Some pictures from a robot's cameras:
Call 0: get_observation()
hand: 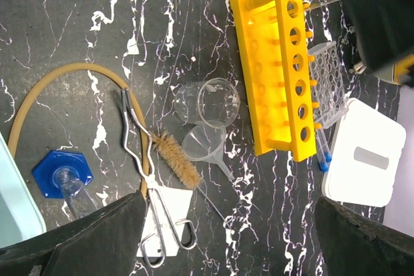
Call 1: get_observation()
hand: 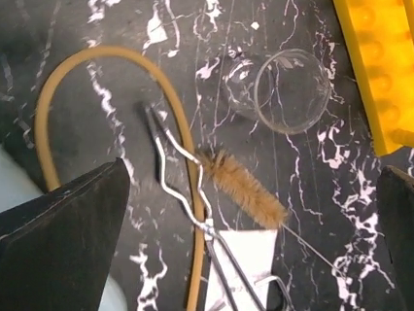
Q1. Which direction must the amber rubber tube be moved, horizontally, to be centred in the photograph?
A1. Right.

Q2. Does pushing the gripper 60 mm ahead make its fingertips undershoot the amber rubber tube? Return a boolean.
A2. True

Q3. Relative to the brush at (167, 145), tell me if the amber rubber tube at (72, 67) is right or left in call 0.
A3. Left.

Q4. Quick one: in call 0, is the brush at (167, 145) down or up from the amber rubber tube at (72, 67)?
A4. Down.

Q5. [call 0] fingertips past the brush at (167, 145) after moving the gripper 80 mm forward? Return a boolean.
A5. False

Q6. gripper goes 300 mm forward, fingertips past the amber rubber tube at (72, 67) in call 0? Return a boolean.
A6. True

